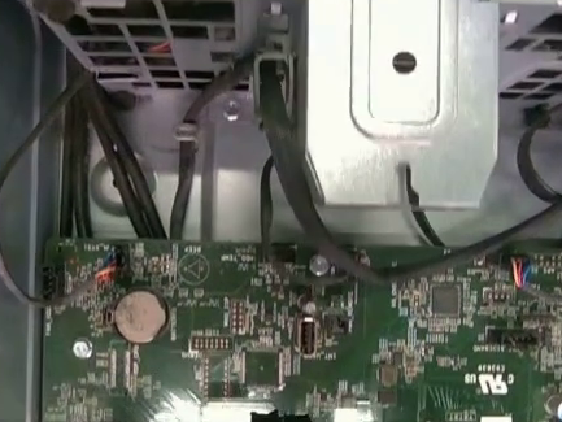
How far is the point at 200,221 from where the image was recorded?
0.732 ft

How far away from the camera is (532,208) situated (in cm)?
23.2

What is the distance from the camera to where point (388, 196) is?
0.428 feet

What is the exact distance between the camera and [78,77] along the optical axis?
0.19 meters

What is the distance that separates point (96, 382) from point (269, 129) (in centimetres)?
13.1

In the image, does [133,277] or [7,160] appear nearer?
[7,160]

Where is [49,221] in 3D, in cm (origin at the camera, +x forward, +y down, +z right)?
(20.9, 0.4, -9.6)

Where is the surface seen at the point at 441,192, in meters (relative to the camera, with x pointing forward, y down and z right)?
(0.131, -0.004, 0.040)

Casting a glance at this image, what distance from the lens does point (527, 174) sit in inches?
8.20

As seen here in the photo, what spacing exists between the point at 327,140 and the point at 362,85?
0.054 feet

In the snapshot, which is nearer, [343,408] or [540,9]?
[540,9]

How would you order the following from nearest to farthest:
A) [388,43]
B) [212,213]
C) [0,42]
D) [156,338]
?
1. [388,43]
2. [0,42]
3. [156,338]
4. [212,213]

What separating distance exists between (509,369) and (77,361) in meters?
0.18

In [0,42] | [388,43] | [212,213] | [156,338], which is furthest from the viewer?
[212,213]

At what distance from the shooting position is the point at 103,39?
164 millimetres

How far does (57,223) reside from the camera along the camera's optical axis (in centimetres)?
21.4

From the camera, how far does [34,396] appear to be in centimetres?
19.6

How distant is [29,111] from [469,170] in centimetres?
15.7

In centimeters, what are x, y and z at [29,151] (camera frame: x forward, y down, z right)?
(19.3, -2.3, -9.7)

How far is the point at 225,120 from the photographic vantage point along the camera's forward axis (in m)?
0.22

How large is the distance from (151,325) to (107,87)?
9.9 cm

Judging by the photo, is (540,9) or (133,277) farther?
(133,277)

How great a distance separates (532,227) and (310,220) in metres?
0.11
